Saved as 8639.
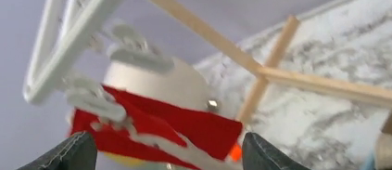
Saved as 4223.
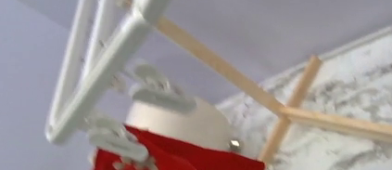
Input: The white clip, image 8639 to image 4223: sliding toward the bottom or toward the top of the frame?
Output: toward the bottom
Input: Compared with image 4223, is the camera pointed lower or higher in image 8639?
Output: lower
